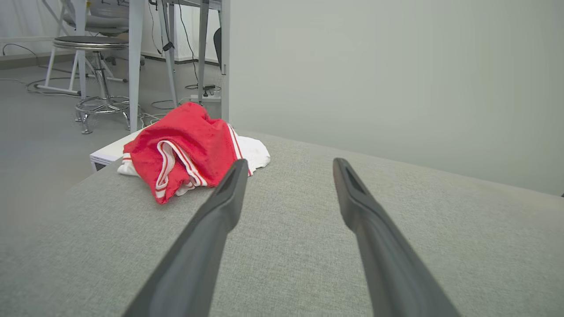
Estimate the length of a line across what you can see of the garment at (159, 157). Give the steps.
Real span ≈ 19.1 cm
Edges: (118, 171), (236, 133)
Span in pixels = √((236 − 118)² + (171 − 133)²) = 124 px
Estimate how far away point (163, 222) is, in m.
0.257
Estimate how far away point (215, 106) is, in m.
1.701
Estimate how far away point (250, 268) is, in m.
0.221
